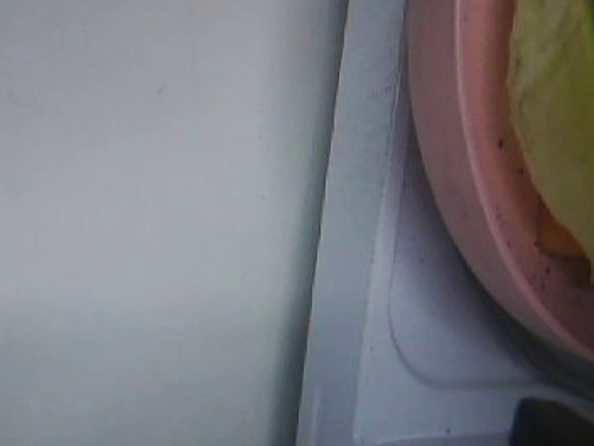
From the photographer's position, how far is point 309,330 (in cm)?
27.3

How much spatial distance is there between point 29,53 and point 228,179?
2.95 inches

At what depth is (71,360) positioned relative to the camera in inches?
9.92

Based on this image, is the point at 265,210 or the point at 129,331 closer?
the point at 129,331

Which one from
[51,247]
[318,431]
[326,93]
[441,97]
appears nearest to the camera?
[441,97]

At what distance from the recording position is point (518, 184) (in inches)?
10.50

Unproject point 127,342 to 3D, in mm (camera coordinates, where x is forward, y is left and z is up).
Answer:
(262, 53, -37)

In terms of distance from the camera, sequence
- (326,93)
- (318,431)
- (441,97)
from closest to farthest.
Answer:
1. (441,97)
2. (318,431)
3. (326,93)

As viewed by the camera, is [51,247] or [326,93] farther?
[326,93]

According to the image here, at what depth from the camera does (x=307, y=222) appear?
11.67 inches

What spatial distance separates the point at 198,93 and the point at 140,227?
0.046 metres

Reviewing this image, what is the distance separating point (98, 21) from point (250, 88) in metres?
0.055

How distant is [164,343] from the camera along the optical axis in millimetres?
269

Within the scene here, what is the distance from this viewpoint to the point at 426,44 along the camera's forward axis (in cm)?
23.3

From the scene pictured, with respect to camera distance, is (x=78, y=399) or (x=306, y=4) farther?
(x=306, y=4)

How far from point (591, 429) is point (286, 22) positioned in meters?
0.202

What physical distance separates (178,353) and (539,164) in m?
0.127

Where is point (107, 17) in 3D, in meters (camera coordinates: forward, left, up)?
(0.249, 0.056, 0.061)

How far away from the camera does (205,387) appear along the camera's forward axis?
27.9 cm

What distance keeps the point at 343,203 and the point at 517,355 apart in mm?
85

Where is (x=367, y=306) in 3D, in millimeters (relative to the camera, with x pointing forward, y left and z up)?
(252, -21, -25)

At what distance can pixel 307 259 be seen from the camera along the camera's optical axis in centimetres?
29.8

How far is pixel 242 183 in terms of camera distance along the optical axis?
281 millimetres
